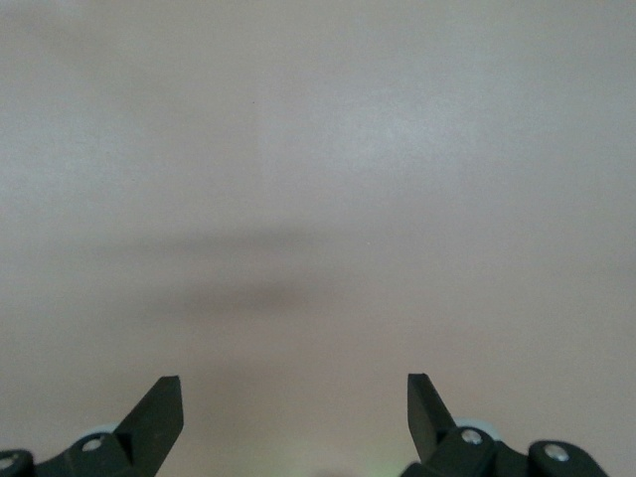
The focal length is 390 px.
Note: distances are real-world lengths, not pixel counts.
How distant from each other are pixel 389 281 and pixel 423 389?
504mm

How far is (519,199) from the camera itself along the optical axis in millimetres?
596

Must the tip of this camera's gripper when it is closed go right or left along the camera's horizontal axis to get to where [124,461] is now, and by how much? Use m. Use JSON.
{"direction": "left", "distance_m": 0.035}

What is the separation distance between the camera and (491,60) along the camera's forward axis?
22.05 inches

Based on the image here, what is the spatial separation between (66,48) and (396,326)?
0.674 meters

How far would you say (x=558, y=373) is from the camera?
645 millimetres

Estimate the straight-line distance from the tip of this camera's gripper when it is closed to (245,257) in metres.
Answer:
0.479

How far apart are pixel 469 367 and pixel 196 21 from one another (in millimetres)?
699

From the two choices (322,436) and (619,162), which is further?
(322,436)

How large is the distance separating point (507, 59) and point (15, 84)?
74.6cm

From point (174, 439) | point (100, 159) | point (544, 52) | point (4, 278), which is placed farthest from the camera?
point (4, 278)

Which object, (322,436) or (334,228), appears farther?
(322,436)

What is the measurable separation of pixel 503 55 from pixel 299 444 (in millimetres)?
720

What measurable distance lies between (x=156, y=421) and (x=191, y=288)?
1.767 feet

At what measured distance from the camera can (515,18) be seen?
1.801ft

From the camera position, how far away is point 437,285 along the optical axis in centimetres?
62.8

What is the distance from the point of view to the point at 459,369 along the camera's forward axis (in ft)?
2.135

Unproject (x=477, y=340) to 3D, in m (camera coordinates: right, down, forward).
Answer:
(0.263, 0.168, 0.641)

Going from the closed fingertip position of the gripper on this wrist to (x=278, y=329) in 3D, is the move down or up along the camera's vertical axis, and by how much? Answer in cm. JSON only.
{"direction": "down", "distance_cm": 9.1}

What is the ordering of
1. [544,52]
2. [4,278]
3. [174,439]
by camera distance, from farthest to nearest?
[4,278] > [544,52] > [174,439]

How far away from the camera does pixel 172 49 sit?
1.879 feet

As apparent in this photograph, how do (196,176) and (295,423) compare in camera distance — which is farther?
(295,423)

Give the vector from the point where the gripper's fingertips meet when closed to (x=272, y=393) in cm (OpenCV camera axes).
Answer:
(-7.3, 20.9, 50.8)

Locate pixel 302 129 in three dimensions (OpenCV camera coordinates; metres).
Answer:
(-0.027, -0.169, 0.588)

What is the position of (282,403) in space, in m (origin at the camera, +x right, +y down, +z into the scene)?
(-0.067, 0.289, 0.675)

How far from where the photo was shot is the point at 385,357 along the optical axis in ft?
2.145

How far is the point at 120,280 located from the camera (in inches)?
25.27
